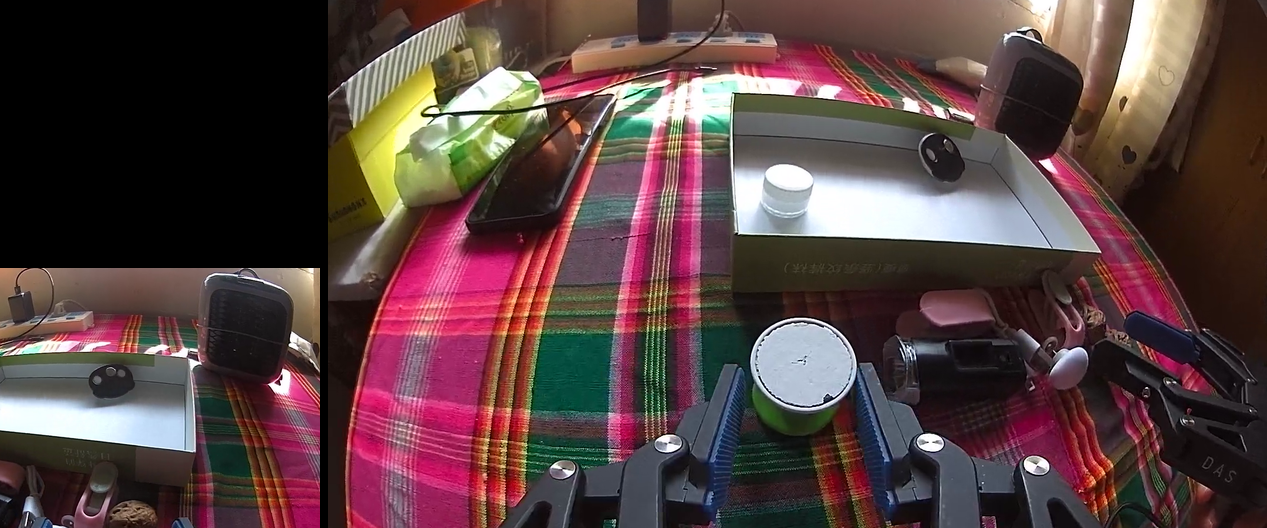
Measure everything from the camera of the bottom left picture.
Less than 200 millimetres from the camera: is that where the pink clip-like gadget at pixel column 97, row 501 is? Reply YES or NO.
YES.
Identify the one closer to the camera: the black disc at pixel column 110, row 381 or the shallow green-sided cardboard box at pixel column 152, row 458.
The shallow green-sided cardboard box.
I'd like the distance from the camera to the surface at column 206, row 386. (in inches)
12 inches.
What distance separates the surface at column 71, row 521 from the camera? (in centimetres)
13 centimetres.
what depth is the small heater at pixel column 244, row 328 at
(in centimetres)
28 centimetres.
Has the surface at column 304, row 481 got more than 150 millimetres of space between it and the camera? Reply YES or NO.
YES.
